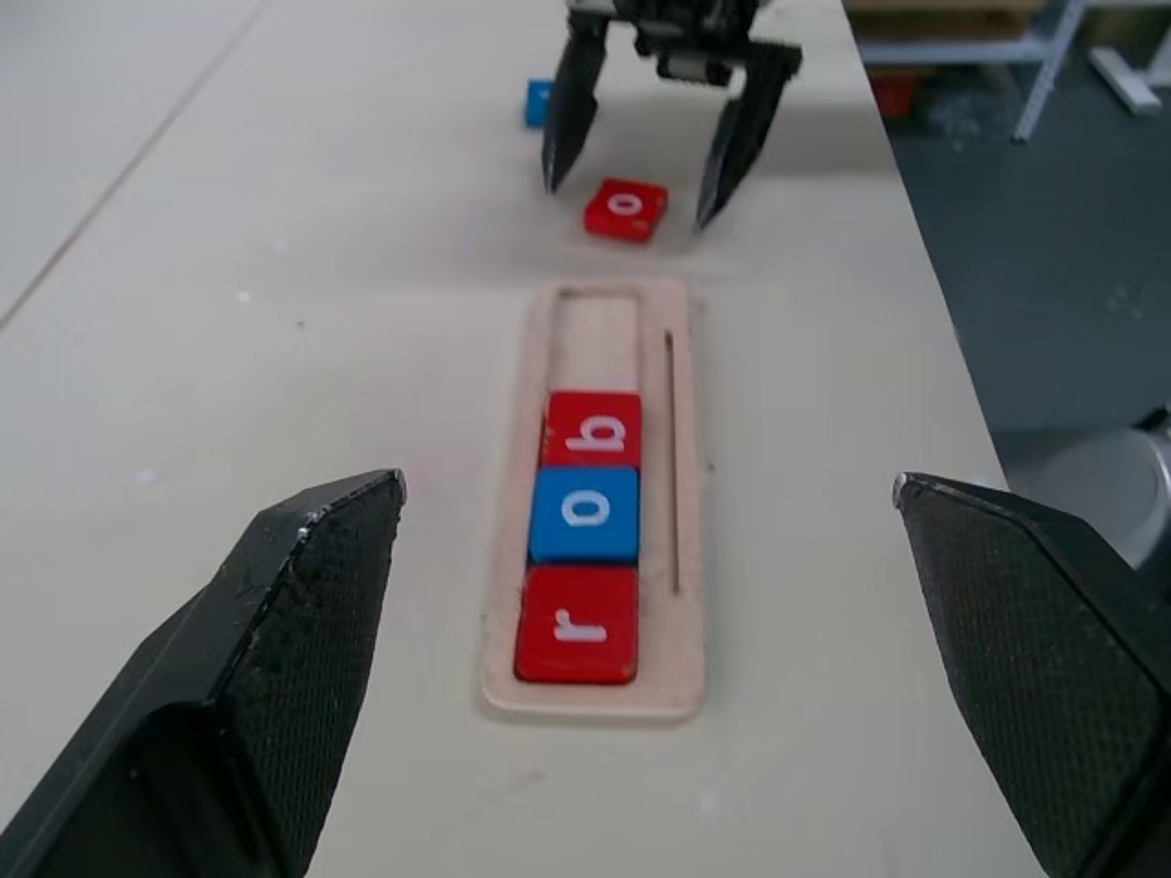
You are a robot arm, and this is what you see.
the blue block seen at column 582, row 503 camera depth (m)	0.212
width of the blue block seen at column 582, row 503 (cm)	3.0
